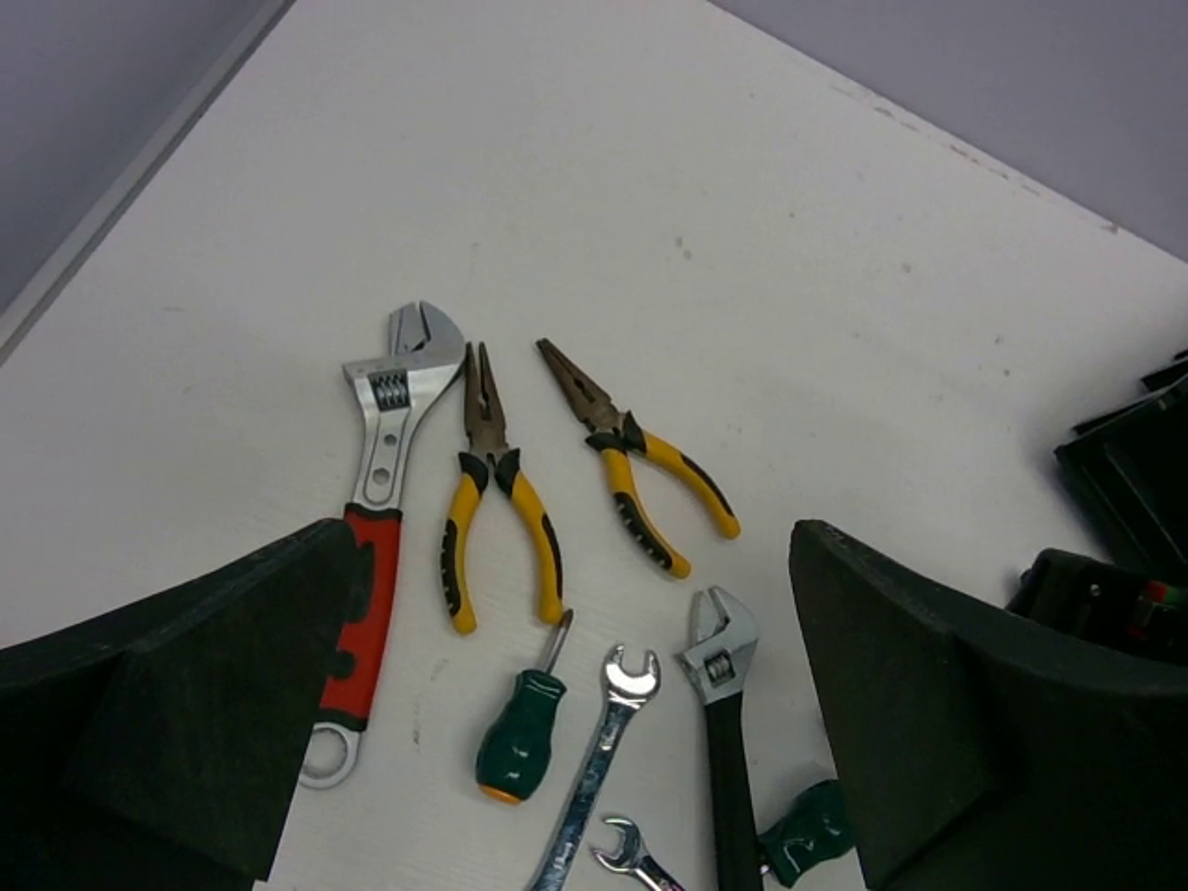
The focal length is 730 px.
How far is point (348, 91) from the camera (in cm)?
45.7
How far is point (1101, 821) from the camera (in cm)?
6.1
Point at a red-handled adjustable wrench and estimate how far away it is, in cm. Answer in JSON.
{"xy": [398, 388], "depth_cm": 39.2}
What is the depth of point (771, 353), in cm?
48.0
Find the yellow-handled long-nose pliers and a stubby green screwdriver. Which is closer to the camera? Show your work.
Yellow-handled long-nose pliers: at (485, 422), depth ≈ 40.2 cm
Stubby green screwdriver: at (516, 743), depth ≈ 33.3 cm
Depths: 33.3 < 40.2
Answer: stubby green screwdriver
